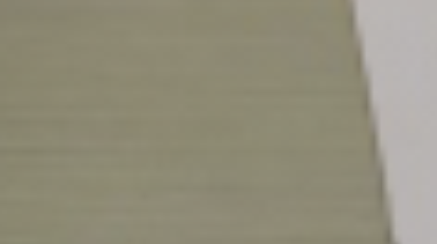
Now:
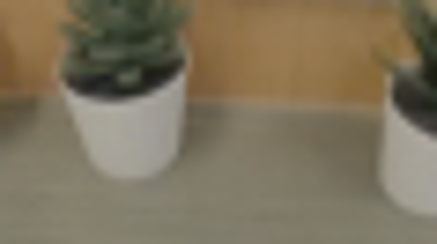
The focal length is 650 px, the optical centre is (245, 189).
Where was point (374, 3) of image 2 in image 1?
out of view
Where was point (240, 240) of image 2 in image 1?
out of view
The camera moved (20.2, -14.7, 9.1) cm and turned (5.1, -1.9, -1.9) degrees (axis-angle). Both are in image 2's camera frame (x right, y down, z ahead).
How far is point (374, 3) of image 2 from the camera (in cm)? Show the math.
Match in image 1: out of view, so can't triangulate
Depth by eye ≈ 29.7 cm
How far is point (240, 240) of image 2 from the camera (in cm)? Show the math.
Match in image 1: out of view, so can't triangulate
Depth by eye ≈ 29.5 cm
